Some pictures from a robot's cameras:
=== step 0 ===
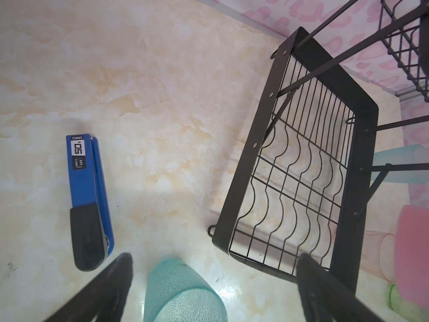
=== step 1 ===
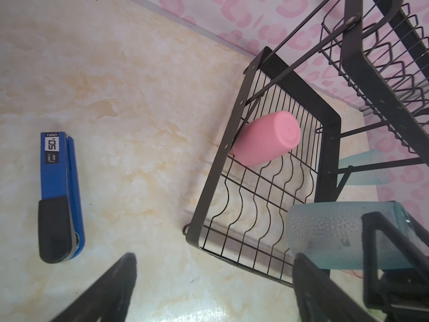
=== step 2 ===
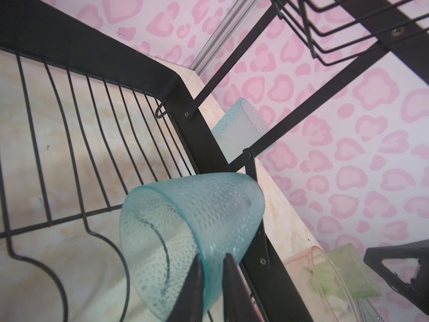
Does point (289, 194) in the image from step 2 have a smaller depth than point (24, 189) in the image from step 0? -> No
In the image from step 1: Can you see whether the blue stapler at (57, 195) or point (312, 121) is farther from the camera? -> point (312, 121)
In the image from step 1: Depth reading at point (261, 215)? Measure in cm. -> 38.3
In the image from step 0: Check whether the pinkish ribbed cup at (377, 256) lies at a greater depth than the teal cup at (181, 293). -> Yes
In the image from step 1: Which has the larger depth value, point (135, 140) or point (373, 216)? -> point (135, 140)
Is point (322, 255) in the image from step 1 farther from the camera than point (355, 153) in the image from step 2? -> No
